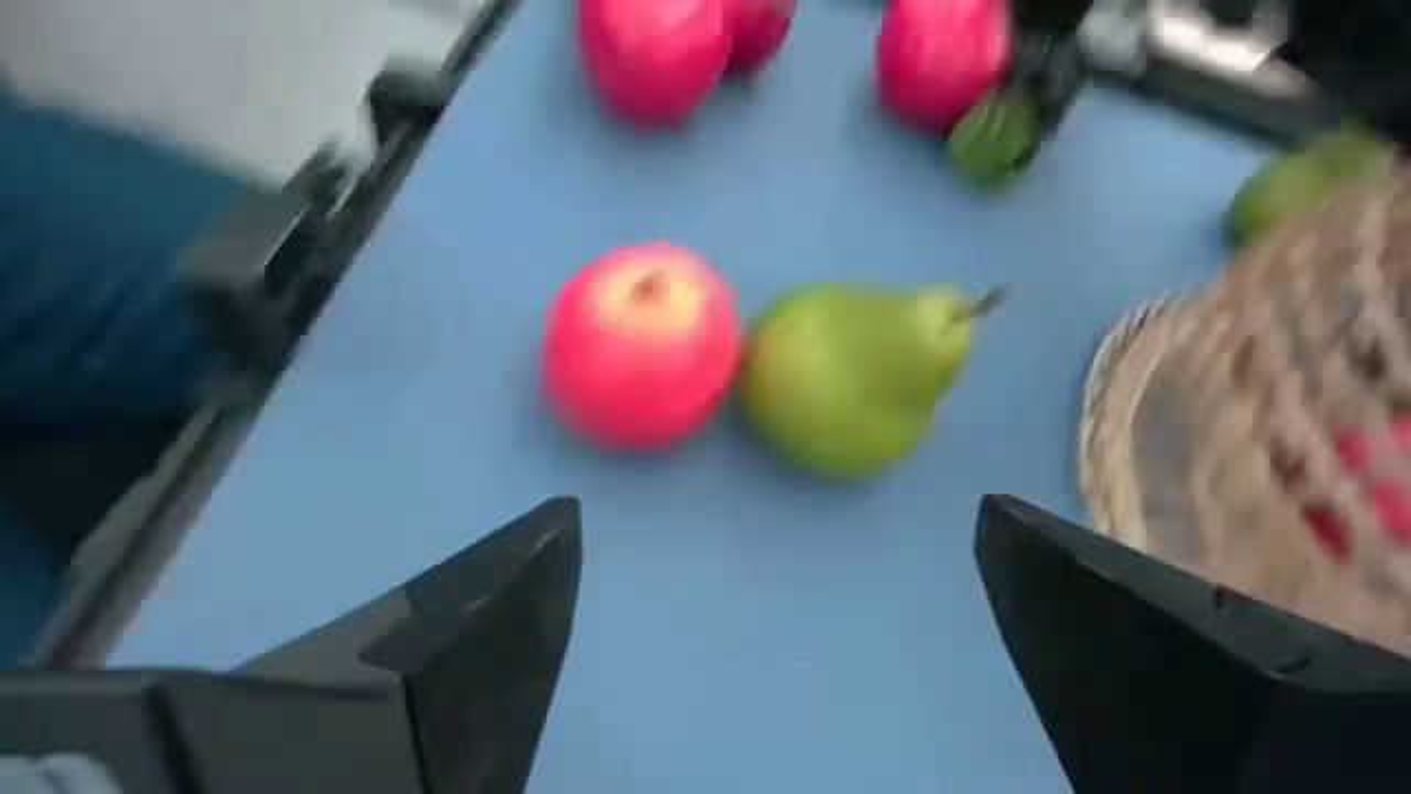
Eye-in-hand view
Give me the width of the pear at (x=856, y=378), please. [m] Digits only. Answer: 0.072
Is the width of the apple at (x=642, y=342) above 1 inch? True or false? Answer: True
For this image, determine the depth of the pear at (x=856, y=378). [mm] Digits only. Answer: 244
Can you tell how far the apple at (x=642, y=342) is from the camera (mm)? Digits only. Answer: 240
